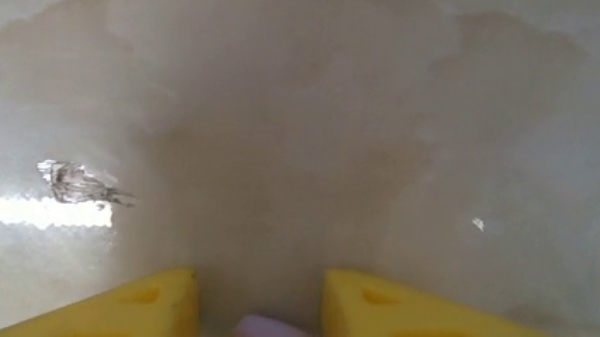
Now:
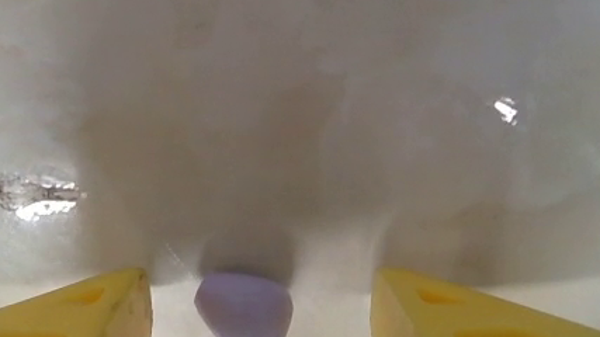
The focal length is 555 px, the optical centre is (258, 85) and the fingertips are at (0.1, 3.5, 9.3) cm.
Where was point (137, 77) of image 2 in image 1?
[235, 100]
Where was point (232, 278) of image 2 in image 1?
[269, 323]
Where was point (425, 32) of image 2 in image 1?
[523, 124]
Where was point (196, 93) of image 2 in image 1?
[288, 129]
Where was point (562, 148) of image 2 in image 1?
out of view
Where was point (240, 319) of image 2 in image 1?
out of view
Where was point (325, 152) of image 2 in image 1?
[396, 216]
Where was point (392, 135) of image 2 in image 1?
[464, 216]
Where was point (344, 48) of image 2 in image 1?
[444, 120]
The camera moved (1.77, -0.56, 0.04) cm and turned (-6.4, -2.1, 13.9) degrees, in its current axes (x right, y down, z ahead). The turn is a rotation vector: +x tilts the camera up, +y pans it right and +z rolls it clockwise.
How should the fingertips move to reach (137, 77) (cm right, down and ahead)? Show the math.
In image 1: (235, 100)
Lens distortion: small
Corrected for the turn = (235, 100) rotated by (6.4, 2.1, -13.9) degrees = (252, 41)
Disparity in x = 252 - 137 = 115 px
Pixels from centre = 252 - 258 = -6 px
Depth = (focal length · move right - pixels from centre · move ahead) / disparity = (555 · 1.77 - (-6) · 0.04) / 115 = (982.35 - (-0.24)) / 115 = 982.59 / 115 = 8.5 cm
Right of the camera = (x - centre x) · depth / focal length = (137 - 258) · 8.5 / 555 = -1.9 cm
Down from the camera = (y - centre y) · depth / focal length = (77 - 85) · 8.5 / 555 = -0.1 cm
Offset = (right, down, depth) - fingertips = (-1.9, -0.1, 8.5) - (0.1, 3.5, 9.3) = (-2.0, -3.6, -0.8) cm
Between the fingers? no
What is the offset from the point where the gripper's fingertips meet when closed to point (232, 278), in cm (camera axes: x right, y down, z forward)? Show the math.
In image 1: (269, 323)
Lens distortion: small
Corrected for the turn = (269, 323) rotated by (6.4, 2.1, -13.9) degrees = (336, 242)
Disparity in x = 336 - 232 = 104 px
Pixels from centre = 336 - 258 = 78 px
Depth = (focal length · move right - pixels from centre · move ahead) / disparity = (555 · 1.77 - 78 · 0.04) / 104 = (982.35 - 3.12) / 104 = 979.23 / 104 = 9.4 cm
Right of the camera = (x - centre x) · depth / focal length = (232 - 258) · 9.4 / 555 = -0.4 cm
Down from the camera = (y - centre y) · depth / focal length = (278 - 85) · 9.4 / 555 = 3.3 cm
Offset = (right, down, depth) - fingertips = (-0.4, 3.3, 9.4) - (0.1, 3.5, 9.3) = (-0.5, -0.2, 0.1) cm
Between the fingers? yes
